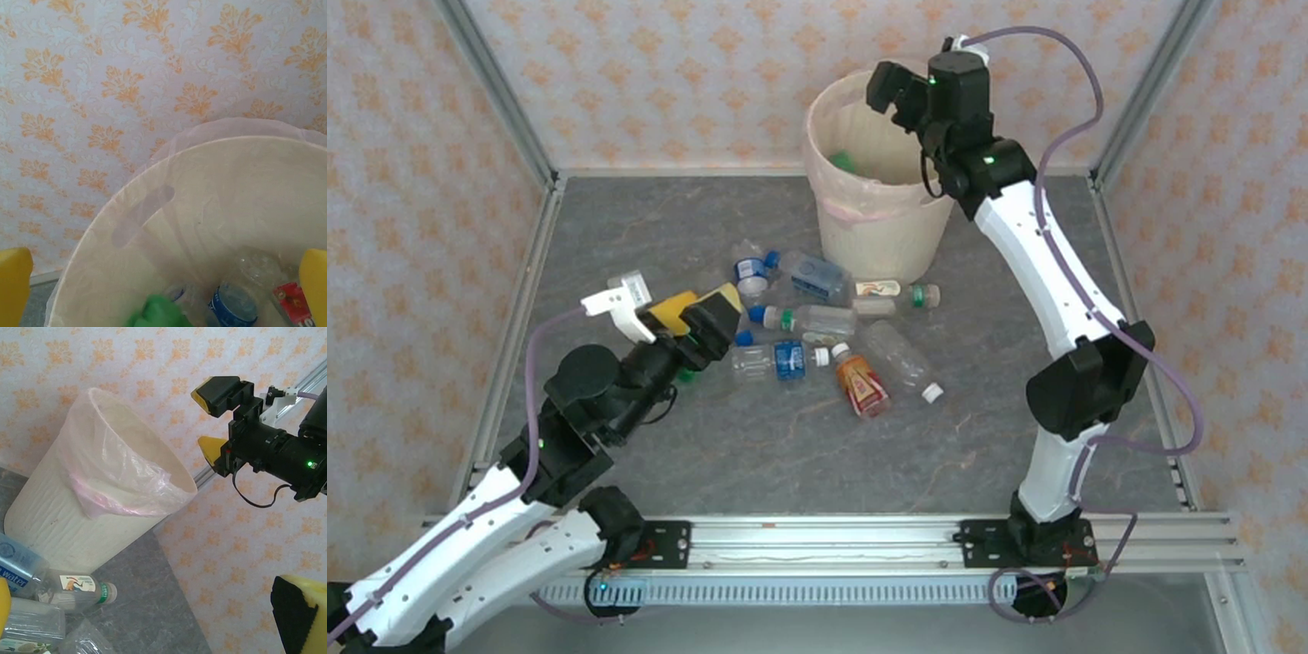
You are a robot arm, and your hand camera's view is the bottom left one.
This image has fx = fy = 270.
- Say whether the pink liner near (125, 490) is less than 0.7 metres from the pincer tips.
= Yes
